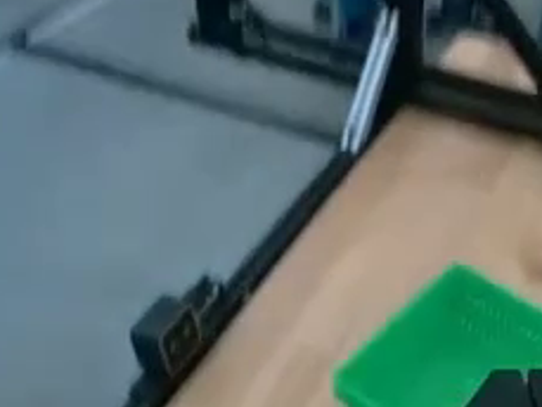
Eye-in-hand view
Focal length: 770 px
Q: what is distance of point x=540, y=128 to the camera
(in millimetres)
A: 825 millimetres, roughly.
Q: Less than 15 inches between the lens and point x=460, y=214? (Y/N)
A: N.
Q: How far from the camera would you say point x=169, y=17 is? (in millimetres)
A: Point x=169, y=17 sits about 2705 millimetres away.
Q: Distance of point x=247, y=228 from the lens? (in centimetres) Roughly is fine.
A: Estimated at 192 centimetres.
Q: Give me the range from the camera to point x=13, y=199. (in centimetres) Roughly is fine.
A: Somewhere near 205 centimetres.
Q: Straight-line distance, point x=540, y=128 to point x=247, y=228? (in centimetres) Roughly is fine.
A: Around 116 centimetres.
